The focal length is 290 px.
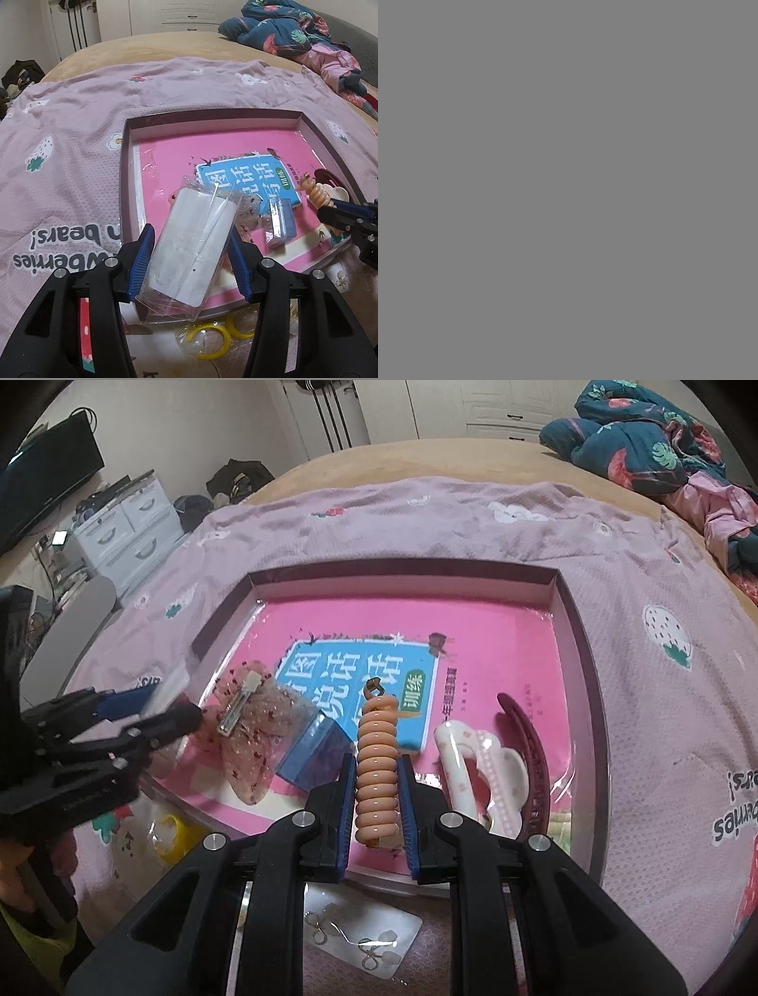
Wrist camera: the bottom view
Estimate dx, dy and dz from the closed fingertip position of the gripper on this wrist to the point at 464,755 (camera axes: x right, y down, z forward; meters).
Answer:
(0.043, -0.005, 0.007)

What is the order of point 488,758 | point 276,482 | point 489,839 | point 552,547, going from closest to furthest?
point 489,839 → point 488,758 → point 552,547 → point 276,482

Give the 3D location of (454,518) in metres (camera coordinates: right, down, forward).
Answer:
(0.099, -0.217, 0.310)

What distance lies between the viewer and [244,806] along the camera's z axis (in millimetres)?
166

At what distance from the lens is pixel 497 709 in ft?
0.566

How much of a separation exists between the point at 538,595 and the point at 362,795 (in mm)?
210

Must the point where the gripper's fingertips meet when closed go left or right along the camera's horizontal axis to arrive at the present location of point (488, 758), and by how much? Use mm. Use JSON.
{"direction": "right", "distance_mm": 53}

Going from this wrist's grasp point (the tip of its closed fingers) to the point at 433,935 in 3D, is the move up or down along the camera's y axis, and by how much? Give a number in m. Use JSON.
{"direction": "down", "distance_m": 0.086}

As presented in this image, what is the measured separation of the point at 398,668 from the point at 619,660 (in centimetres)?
17.0

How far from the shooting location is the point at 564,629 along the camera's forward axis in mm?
180

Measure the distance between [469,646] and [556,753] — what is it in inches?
3.86

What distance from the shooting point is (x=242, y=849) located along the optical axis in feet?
0.218

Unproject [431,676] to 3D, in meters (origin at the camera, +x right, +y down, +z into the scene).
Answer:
(0.037, -0.010, 0.194)

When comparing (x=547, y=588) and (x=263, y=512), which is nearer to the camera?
(x=547, y=588)

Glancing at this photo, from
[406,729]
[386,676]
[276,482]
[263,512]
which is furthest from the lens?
[276,482]

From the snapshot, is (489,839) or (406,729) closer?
(489,839)

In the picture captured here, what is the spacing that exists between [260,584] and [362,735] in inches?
9.27

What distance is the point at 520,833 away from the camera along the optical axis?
0.109 m

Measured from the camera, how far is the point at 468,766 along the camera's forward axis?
0.455ft

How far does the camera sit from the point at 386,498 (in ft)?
1.271

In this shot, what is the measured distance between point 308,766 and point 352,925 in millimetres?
89

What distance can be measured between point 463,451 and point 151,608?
1013mm

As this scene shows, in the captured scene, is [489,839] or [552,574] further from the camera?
[552,574]

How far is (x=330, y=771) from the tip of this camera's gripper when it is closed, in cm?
4.3

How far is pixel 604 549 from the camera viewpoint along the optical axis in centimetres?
24.0

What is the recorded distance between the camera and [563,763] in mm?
143

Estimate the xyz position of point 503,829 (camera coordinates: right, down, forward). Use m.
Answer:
(0.058, 0.062, 0.112)
